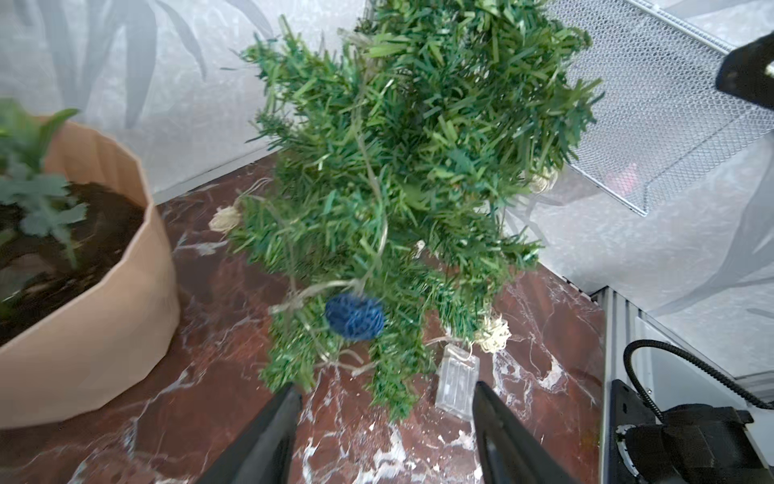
* **gripper advance to level with the tree @ (415, 128):** 10.2 centimeters
* **the tree @ (415, 128) alignment move from the gripper axis:** Right: 1.7 centimeters; up: 7.2 centimeters
* **left or right from the gripper to the blue ball @ (356, 316):** Left
